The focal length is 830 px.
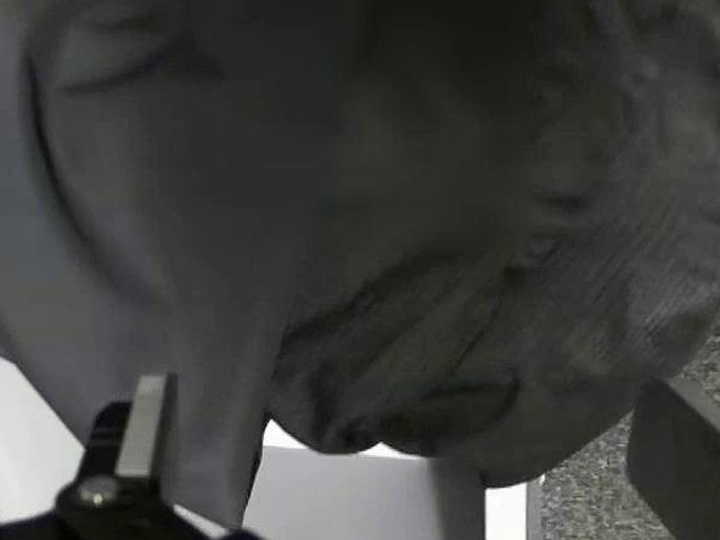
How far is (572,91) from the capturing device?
0.293 metres

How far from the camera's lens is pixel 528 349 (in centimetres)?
32.3

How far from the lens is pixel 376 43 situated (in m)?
0.292

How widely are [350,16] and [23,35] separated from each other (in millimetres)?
131

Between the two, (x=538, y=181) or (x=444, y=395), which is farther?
(x=444, y=395)

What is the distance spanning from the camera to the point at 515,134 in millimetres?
294

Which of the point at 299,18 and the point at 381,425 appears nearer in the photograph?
the point at 299,18

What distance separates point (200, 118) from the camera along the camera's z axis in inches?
12.08

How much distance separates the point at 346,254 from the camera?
31.2cm

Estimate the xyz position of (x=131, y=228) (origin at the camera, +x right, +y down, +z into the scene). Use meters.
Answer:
(-0.087, -0.016, 0.310)

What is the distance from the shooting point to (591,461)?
1.323m

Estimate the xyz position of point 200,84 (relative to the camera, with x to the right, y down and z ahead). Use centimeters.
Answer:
(-6.0, -6.9, 30.6)

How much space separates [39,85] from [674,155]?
237 mm

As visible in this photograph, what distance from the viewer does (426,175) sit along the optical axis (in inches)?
11.75

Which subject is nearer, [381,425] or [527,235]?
[527,235]

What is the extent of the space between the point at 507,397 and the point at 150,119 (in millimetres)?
174

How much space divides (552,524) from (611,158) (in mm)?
1217

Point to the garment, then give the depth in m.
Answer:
(203, 170), 0.308 m
